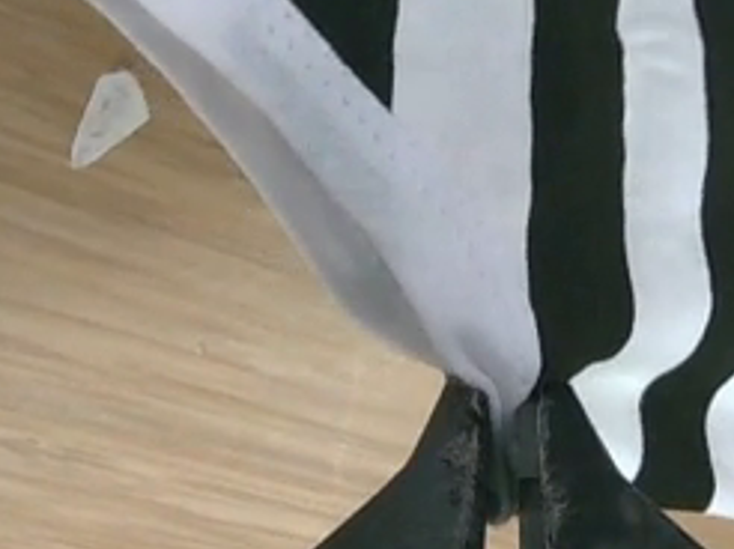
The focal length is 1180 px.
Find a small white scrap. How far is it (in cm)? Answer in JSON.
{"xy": [111, 117], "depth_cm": 18.1}
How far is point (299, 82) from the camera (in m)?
0.155
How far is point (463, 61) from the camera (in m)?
0.200
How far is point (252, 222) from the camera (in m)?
0.195
